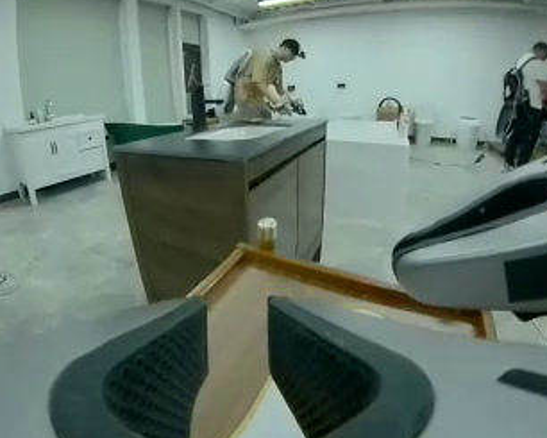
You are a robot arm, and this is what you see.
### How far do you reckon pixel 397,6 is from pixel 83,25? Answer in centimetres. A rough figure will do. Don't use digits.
Four hundred eighty-seven centimetres.

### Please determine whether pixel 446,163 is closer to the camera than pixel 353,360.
Nope.

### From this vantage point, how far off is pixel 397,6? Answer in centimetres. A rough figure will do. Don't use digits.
Three hundred fifty-seven centimetres.

